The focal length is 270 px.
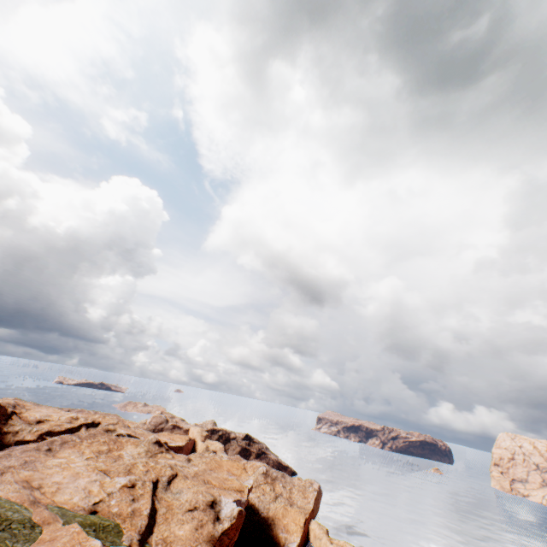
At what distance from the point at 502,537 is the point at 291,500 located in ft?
227

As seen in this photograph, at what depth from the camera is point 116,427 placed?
207 feet

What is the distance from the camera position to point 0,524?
21547 mm

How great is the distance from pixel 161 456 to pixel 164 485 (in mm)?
17601

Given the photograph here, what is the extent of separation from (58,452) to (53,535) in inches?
1135

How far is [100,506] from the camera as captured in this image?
31797 mm

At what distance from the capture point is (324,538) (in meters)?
47.4

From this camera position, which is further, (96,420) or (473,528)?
(473,528)

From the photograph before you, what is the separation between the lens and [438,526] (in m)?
76.1

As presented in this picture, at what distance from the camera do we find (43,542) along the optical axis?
21.0 metres

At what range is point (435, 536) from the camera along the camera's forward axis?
69000 mm

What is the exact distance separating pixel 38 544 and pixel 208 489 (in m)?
21.3

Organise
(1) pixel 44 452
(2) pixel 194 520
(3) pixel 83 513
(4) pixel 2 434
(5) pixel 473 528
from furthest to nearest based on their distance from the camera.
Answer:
(5) pixel 473 528 → (4) pixel 2 434 → (1) pixel 44 452 → (2) pixel 194 520 → (3) pixel 83 513

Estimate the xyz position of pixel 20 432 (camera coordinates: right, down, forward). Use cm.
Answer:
(-4928, 3083, 5319)

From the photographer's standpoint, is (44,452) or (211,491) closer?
(211,491)

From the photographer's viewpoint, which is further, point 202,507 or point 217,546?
point 202,507

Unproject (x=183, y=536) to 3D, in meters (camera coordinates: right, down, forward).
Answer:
(-10.02, 29.20, 30.39)

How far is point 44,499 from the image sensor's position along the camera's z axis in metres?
29.8

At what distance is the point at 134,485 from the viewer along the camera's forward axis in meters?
35.8

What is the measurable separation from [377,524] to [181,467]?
55.9 m

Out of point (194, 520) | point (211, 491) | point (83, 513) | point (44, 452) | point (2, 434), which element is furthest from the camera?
point (2, 434)

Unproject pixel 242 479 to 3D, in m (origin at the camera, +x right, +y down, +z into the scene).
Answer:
(-5.55, 36.54, 48.62)

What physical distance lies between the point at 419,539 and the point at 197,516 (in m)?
64.5
